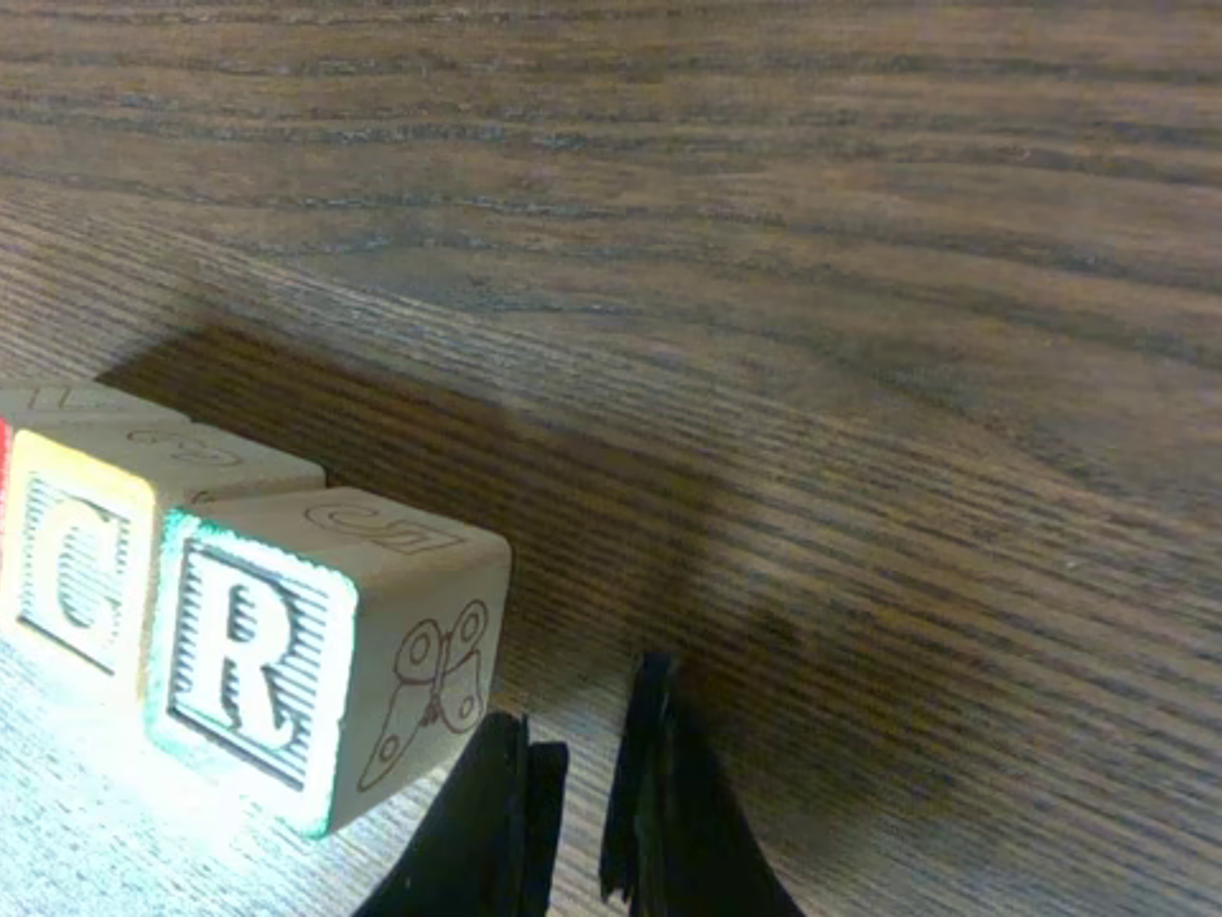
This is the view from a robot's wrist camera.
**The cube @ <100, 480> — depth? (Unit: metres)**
about 0.102 m

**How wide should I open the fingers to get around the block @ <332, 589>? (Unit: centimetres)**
about 4.1 cm

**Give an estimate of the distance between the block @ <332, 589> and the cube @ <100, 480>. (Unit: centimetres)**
about 3.9 cm

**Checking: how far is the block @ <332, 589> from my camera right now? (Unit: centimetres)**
about 8.4 cm

